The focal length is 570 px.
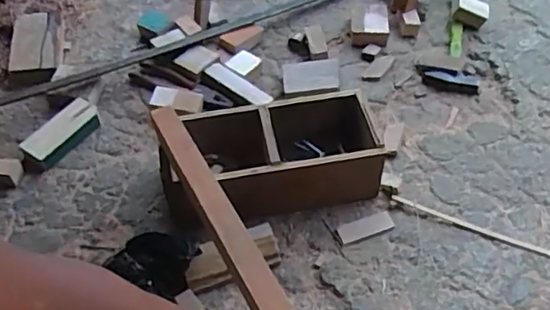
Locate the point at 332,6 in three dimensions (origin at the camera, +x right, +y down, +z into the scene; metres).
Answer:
(0.111, -0.288, 1.104)

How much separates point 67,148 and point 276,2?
496 millimetres

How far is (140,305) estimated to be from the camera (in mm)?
317

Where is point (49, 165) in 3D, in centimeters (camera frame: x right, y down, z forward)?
(-34.7, 1.6, 87.6)

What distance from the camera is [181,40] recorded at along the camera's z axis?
3.322 ft

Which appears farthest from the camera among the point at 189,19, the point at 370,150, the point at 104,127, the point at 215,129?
the point at 189,19

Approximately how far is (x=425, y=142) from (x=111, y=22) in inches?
25.31

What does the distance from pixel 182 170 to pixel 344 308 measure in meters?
0.27

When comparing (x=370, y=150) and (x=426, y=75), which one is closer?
(x=370, y=150)

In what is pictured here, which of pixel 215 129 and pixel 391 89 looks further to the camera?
pixel 391 89

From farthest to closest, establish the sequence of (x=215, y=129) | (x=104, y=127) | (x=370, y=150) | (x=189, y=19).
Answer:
(x=189, y=19), (x=104, y=127), (x=215, y=129), (x=370, y=150)

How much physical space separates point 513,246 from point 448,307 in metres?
0.13

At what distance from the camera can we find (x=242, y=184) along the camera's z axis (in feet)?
2.44

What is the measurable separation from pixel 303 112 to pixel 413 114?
0.22 metres

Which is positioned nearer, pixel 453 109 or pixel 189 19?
pixel 453 109

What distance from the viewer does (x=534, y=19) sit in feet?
3.44

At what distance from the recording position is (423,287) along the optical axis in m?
0.73

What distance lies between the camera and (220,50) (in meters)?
1.01

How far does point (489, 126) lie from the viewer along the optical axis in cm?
90.2

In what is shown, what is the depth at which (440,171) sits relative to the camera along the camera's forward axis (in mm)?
851

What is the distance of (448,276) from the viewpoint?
2.408 ft

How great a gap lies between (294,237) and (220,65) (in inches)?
13.73

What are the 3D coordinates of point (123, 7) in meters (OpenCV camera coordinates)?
(-0.298, -0.289, 1.121)
